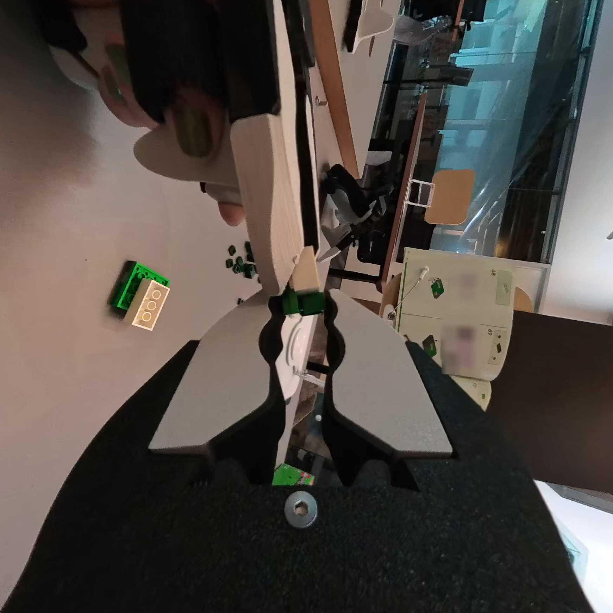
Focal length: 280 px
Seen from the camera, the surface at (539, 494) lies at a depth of 55 mm.
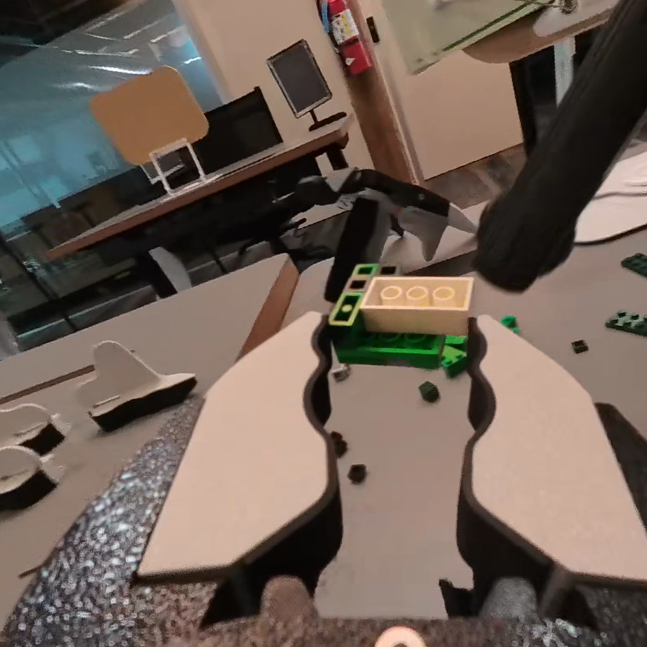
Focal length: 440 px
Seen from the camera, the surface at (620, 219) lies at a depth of 342 mm.
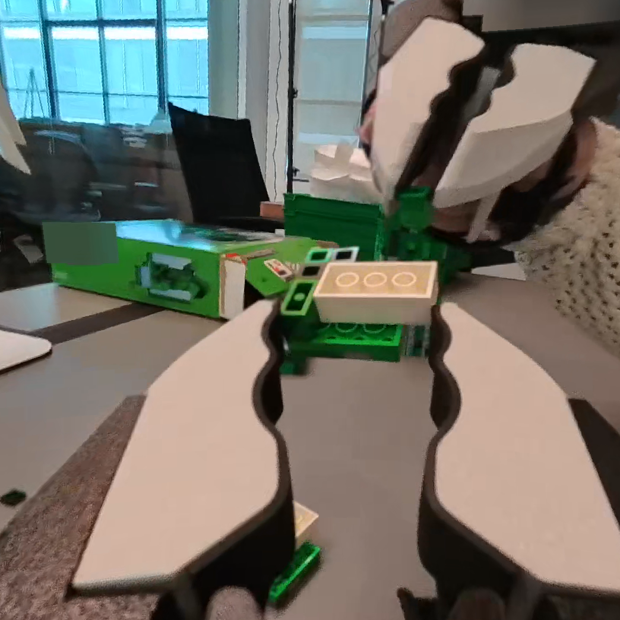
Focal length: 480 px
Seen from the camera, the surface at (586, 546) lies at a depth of 61 mm.
